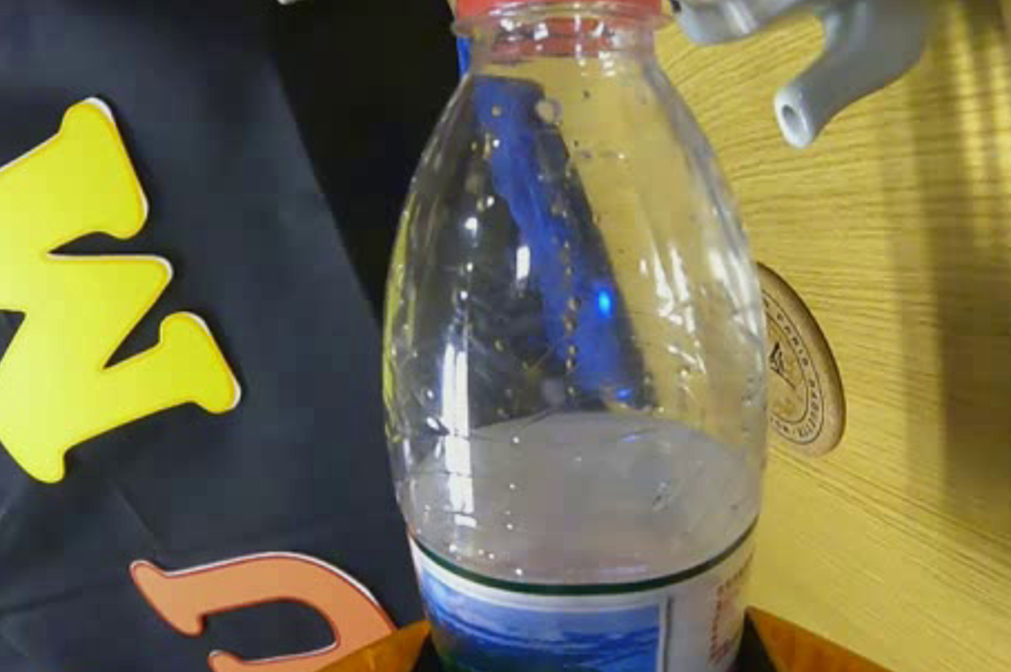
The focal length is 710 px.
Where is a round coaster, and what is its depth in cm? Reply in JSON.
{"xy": [822, 426], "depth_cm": 30.1}
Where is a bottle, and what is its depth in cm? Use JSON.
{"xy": [573, 332], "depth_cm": 9.0}
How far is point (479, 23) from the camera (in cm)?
9.6
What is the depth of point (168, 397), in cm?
54.9
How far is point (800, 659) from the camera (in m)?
0.113
